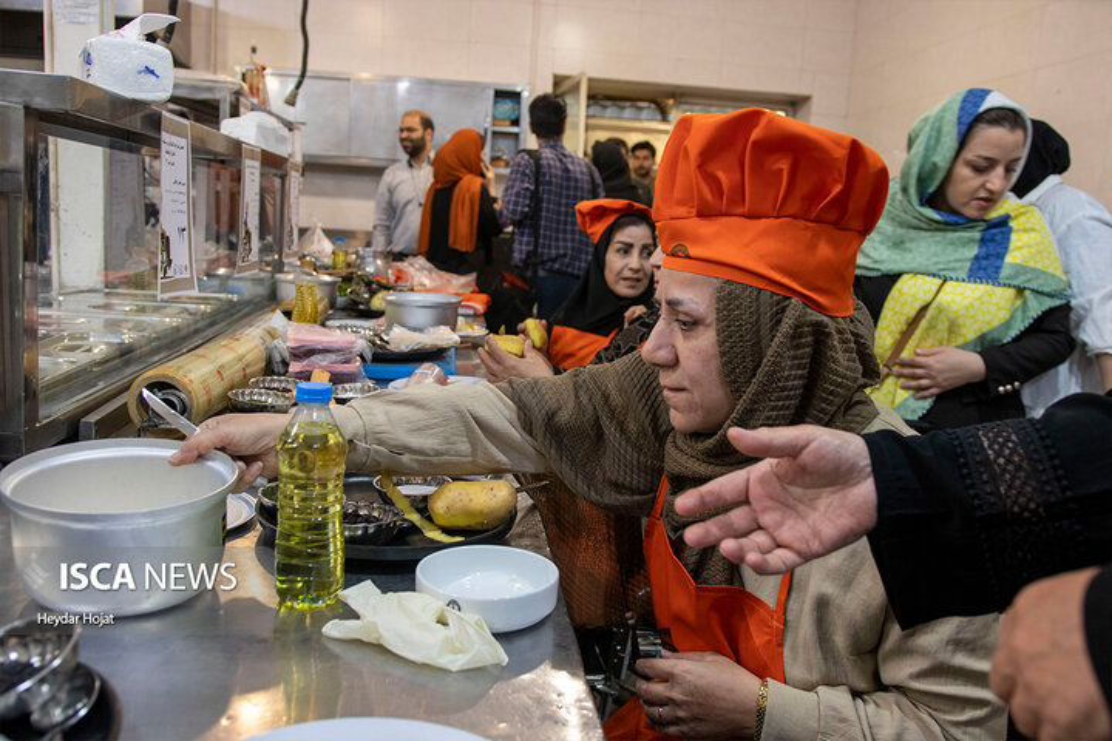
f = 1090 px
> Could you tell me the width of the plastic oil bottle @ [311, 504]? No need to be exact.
64 mm
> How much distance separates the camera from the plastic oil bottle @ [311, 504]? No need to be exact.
1094 mm
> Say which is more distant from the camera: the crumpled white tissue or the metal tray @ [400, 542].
the metal tray
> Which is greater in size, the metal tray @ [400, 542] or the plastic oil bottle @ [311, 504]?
the metal tray
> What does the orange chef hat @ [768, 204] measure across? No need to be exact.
252 mm
